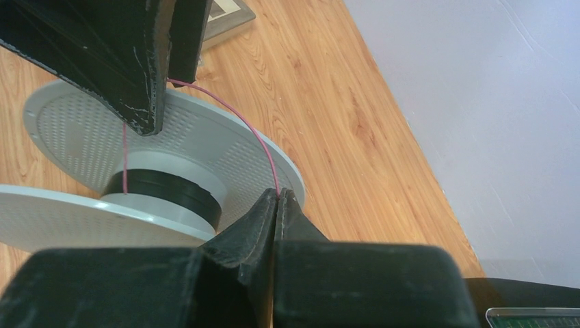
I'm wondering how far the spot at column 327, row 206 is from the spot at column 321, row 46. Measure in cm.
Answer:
Straight line: 34.1 centimetres.
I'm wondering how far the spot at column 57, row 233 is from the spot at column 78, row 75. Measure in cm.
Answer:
Straight line: 7.8 centimetres.
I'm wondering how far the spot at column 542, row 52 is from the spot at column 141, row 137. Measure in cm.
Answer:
Straight line: 56.3 centimetres.
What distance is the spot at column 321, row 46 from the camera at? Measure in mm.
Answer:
Roughly 588 millimetres from the viewpoint.
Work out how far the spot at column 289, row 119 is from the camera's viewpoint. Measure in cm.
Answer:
I'd estimate 45.5 centimetres.
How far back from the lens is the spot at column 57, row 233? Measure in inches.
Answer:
The spot at column 57, row 233 sits about 5.6 inches away.
